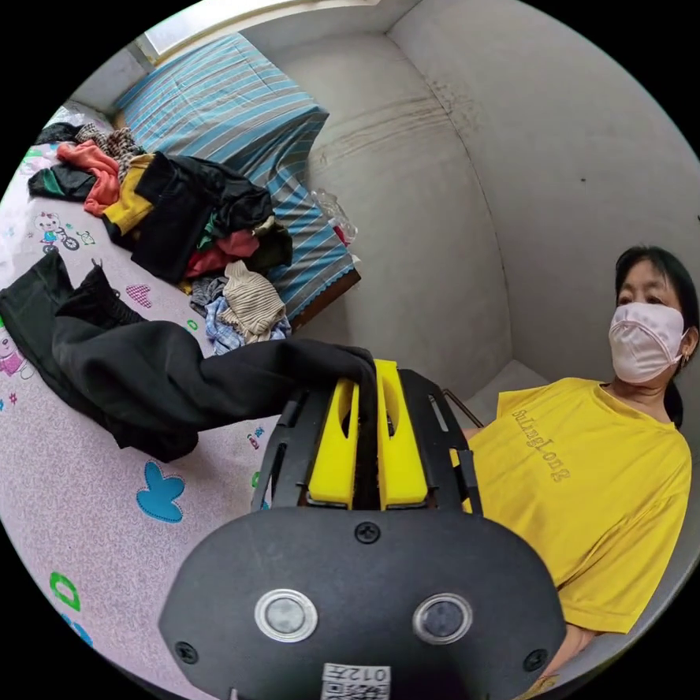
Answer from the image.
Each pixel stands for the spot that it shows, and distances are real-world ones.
As the crow flies, the spot at pixel [534, 263] to the spot at pixel [192, 268] is 2.62 m.
The range from the camera to the spot at pixel [418, 448] is 0.07 m.
The camera is separated from the spot at pixel [452, 243] by 1.92 m.
Along the camera's viewing axis, the spot at pixel [341, 222] is 1.29 m out.
The range from the camera to the spot at pixel [192, 268] is 0.69 m.
Measured from the camera, the spot at pixel [191, 521] is 0.24 m away.
The z-distance from the camera to the spot at pixel [534, 263] is 1.62 m.
